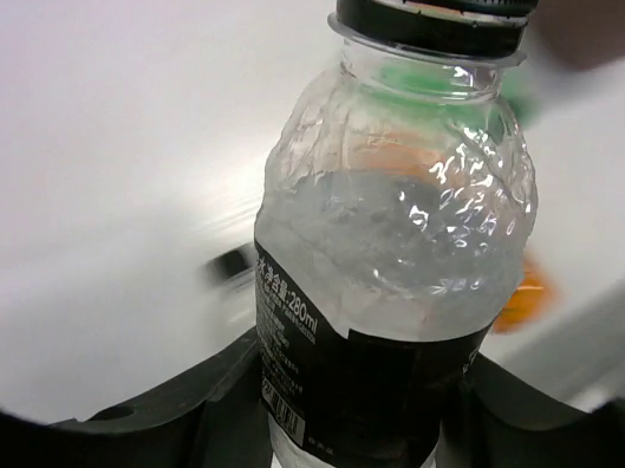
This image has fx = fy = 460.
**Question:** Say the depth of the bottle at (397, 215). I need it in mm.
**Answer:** 80

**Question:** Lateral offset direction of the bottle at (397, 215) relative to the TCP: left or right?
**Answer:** right

